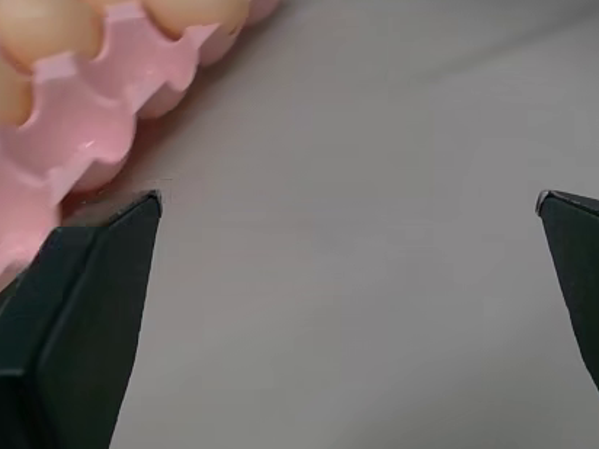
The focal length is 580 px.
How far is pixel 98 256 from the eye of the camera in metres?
0.07

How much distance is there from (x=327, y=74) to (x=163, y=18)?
0.267 feet

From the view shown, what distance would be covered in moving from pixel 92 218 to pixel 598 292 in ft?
0.25

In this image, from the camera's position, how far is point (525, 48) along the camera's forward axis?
10.97 inches

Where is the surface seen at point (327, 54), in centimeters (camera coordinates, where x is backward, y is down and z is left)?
(-28.7, -8.7, -1.4)

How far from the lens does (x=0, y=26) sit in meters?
0.24

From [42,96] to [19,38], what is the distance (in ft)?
0.11

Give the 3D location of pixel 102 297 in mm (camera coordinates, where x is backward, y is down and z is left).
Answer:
(-73, 9, 25)

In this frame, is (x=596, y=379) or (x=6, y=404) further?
(x=596, y=379)

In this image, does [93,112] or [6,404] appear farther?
[93,112]

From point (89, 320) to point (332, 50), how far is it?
9.69 inches

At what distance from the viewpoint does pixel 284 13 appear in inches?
12.40

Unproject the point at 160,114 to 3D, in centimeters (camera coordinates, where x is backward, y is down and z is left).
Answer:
(-24.2, -4.7, 5.9)

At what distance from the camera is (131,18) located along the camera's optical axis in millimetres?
251

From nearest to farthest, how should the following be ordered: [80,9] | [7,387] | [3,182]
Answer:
1. [7,387]
2. [3,182]
3. [80,9]

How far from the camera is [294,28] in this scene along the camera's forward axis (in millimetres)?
306

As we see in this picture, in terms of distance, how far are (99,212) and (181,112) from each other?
0.615 feet

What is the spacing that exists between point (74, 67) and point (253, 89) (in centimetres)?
8.3

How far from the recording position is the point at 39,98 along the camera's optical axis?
0.22m

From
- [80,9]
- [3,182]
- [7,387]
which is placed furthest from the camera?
[80,9]

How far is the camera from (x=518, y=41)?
0.28m

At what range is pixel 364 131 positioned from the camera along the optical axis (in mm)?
246
